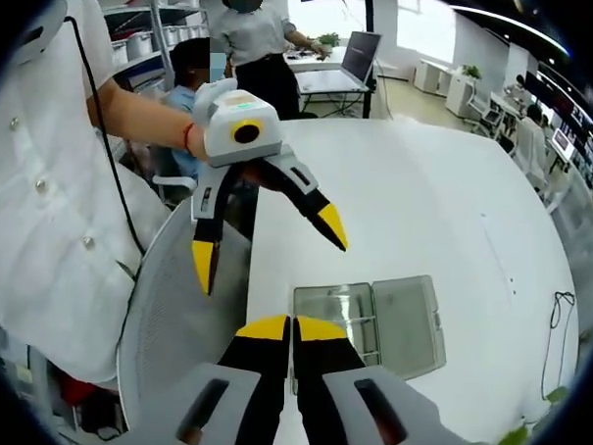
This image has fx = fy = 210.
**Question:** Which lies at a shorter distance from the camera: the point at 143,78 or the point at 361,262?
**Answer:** The point at 361,262.

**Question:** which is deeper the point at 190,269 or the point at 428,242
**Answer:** The point at 428,242.

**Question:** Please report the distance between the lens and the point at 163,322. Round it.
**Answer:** 22 centimetres.

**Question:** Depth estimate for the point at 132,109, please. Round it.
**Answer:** 21 centimetres.

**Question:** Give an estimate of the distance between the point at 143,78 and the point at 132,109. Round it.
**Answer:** 232 centimetres.

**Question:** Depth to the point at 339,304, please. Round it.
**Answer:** 31 centimetres.

